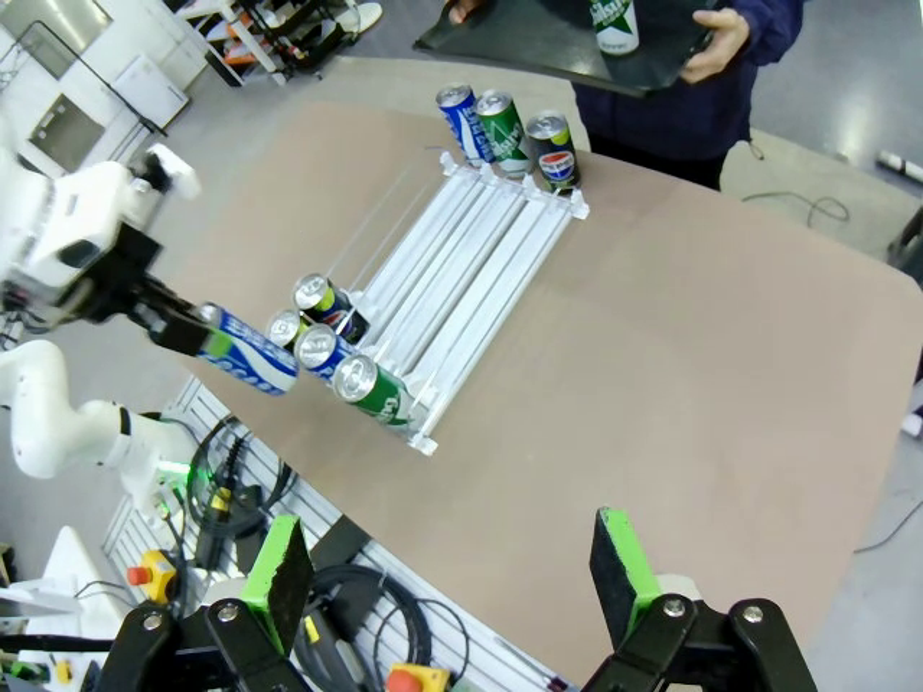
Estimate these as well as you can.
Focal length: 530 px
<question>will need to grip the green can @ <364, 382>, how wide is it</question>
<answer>around 4.7 centimetres</answer>
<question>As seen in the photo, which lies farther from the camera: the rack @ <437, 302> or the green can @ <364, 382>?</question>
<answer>the rack</answer>
